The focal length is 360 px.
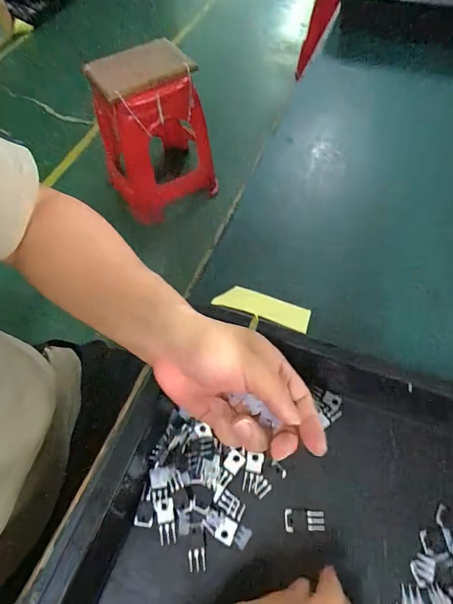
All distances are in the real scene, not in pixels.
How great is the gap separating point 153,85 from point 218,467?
1.176 m

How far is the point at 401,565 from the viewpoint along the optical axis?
30.3cm

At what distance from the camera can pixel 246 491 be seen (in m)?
0.333

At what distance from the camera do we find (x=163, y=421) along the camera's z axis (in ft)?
1.177

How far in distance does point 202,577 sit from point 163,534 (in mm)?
46

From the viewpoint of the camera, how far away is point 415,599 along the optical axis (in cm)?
28.9

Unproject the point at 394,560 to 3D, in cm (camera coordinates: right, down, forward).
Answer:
(14.1, 21.7, 30.5)

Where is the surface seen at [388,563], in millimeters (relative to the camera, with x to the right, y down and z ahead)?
(135, 218, 304)

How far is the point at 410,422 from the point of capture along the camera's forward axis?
35.7 cm

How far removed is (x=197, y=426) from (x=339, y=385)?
150 millimetres

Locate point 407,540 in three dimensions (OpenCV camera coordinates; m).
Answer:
(0.155, 0.204, 0.312)

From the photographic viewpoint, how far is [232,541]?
0.314m

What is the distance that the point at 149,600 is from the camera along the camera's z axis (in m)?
0.295

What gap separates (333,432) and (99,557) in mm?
234

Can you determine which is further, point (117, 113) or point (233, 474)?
point (117, 113)

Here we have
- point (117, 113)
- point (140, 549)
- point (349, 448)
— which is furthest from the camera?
point (117, 113)

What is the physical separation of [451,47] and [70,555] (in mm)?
1054

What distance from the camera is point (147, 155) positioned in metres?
1.241

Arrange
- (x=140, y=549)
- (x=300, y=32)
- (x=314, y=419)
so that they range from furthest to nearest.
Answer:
(x=300, y=32) → (x=140, y=549) → (x=314, y=419)

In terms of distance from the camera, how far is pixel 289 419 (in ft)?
0.894

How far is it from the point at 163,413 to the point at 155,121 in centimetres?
106.2

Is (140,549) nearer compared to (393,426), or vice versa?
(140,549)

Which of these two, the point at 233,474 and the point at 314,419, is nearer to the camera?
the point at 314,419
